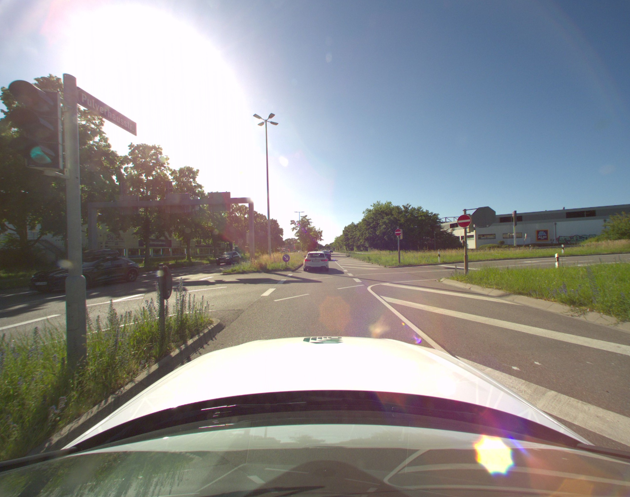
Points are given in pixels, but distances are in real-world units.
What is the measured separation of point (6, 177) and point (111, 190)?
6327 mm

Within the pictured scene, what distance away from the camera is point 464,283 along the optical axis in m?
9.28

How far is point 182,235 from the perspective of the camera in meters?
38.2

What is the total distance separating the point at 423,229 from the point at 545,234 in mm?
24207

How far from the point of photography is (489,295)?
7431mm

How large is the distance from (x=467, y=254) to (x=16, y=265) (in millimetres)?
45119

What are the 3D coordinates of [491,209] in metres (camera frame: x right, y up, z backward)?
(7.55, 1.66, -9.94)

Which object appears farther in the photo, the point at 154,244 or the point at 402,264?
the point at 154,244

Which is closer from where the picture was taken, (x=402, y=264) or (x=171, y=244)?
(x=402, y=264)

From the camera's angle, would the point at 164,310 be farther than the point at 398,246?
No

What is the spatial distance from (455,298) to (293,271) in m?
11.5

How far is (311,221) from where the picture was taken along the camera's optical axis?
61.6 metres

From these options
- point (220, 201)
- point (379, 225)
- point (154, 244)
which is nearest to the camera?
point (220, 201)

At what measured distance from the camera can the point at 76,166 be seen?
282 cm

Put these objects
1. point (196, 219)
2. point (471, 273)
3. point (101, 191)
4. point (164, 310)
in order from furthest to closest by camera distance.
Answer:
point (196, 219)
point (101, 191)
point (471, 273)
point (164, 310)

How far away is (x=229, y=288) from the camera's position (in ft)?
31.8

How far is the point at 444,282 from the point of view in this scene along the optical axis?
10488mm

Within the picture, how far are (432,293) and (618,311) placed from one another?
155 inches

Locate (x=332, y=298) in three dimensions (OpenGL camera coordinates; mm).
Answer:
(561, -1527, -7348)

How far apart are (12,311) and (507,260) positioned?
94.1 ft

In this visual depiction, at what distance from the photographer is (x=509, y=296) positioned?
22.8ft

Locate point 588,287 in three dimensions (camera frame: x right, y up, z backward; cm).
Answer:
(723, -103, -610)

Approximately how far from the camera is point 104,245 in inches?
812
